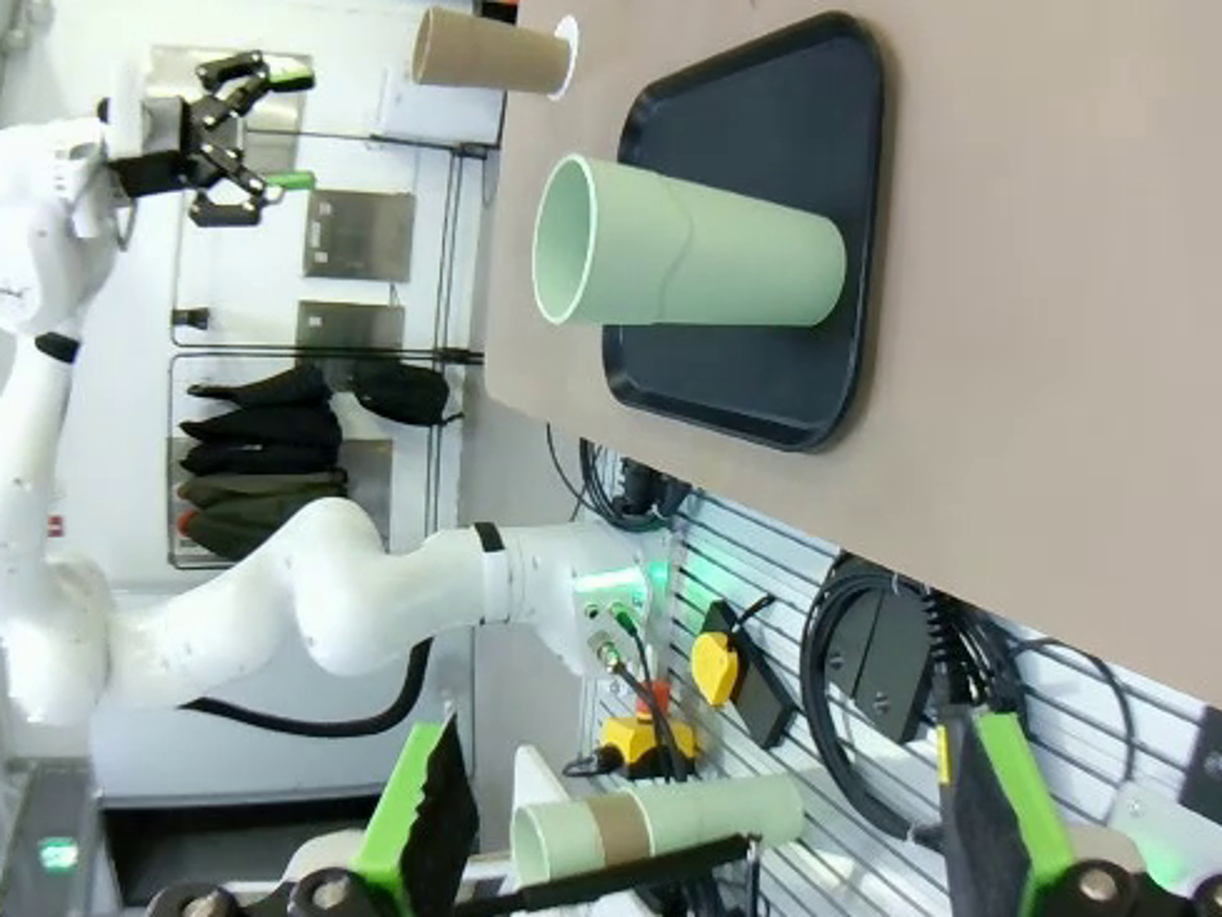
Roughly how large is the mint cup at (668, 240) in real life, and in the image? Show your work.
Physical size ≈ 17.2 cm
Endpoints: (535, 239), (843, 242)
Size in the image = √((843 - 535)² + (242 - 239)²) = 308 px
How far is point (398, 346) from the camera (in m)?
4.049
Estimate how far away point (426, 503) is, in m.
4.276
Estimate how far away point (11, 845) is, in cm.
317.8
